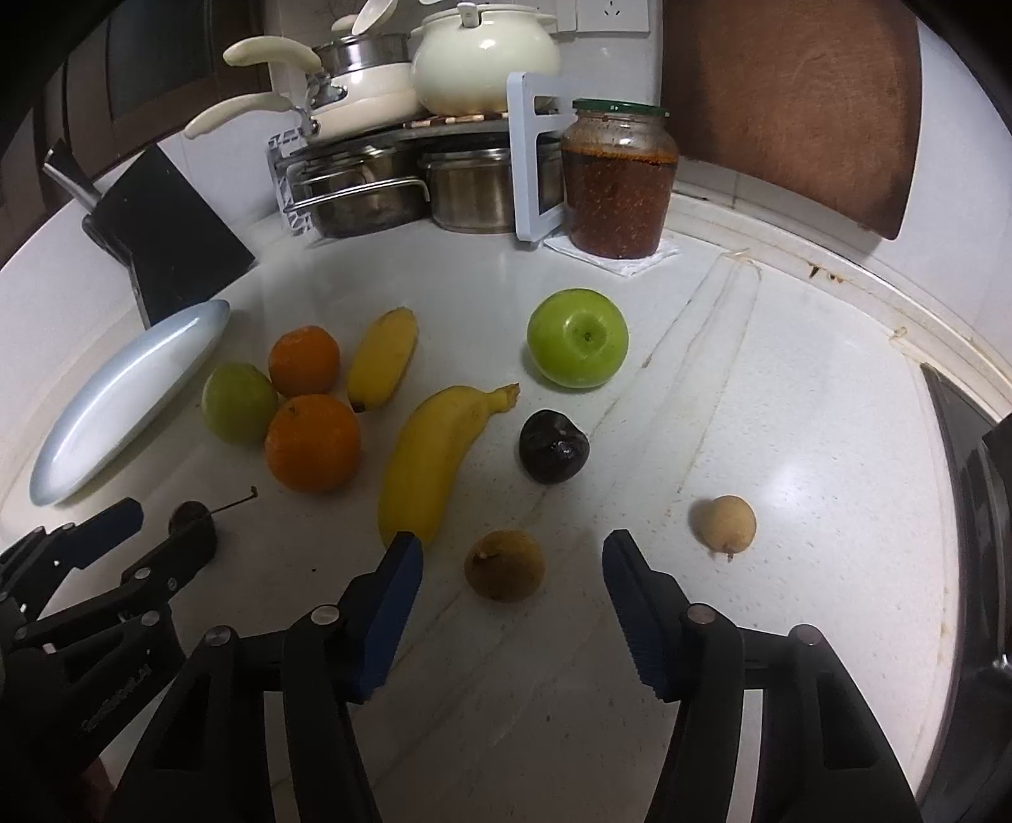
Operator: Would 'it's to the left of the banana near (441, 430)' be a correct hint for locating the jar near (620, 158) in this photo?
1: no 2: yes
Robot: 1
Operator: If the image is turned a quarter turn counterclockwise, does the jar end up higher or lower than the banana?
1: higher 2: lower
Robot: 1
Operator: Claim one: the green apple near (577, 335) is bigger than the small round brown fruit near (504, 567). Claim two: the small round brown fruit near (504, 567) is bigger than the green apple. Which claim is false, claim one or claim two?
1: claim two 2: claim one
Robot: 1
